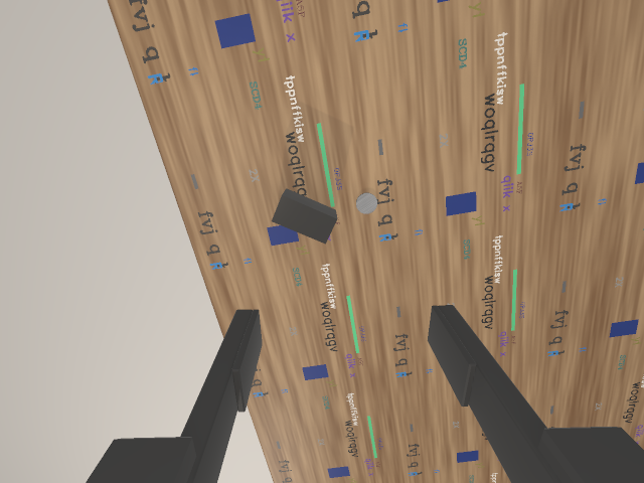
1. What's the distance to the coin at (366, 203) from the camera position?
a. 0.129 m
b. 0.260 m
b. 0.260 m
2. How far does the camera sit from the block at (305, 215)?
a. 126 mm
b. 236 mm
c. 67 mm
b. 236 mm
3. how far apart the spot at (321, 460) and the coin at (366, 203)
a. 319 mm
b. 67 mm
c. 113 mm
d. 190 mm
a. 319 mm
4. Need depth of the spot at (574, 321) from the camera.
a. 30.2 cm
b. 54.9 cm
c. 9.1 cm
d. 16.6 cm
a. 30.2 cm
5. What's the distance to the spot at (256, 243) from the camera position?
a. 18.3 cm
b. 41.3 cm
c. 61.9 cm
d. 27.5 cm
d. 27.5 cm
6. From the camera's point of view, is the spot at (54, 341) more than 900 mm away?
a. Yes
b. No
a. Yes
